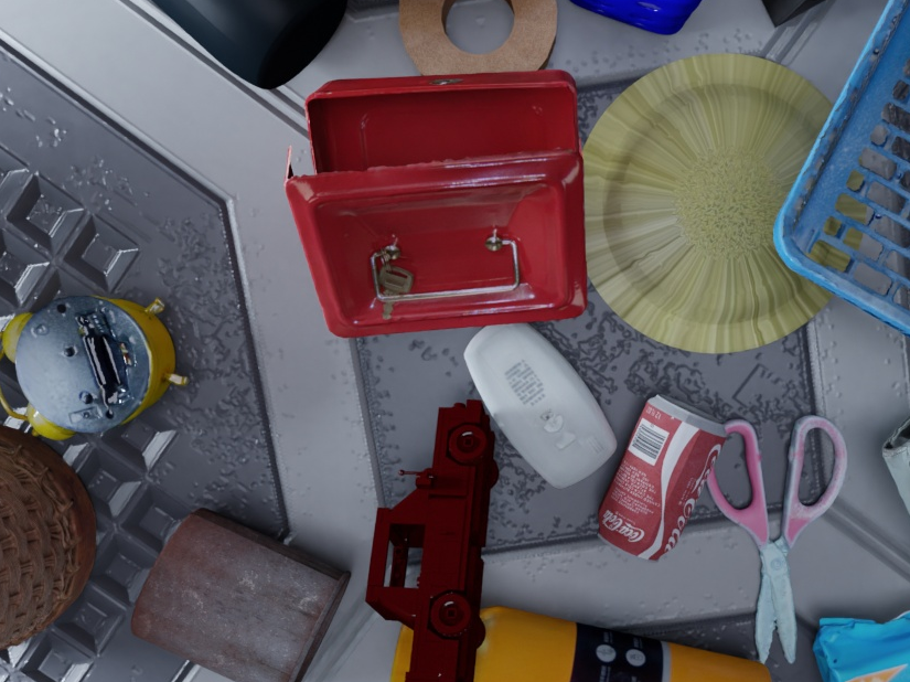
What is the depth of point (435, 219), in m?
0.522
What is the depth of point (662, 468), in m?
0.607
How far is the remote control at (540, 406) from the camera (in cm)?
64.0
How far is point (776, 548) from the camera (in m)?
0.652
